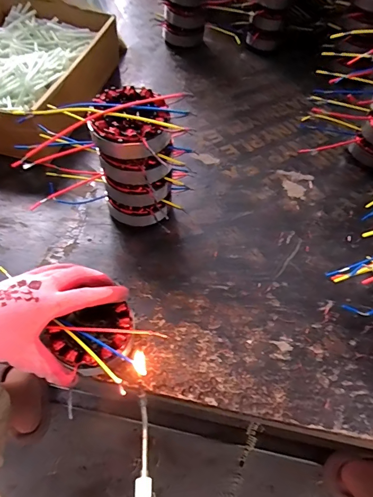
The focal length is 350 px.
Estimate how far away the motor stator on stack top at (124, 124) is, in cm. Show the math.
Endpoints: (88, 123), (171, 123)
True size ≈ 8.8 cm
Size in pixels = 171 - 88 = 83 px
Depth = focal length × true size / size in pixels = 350 × 8.8 / 83 = 37.1 cm
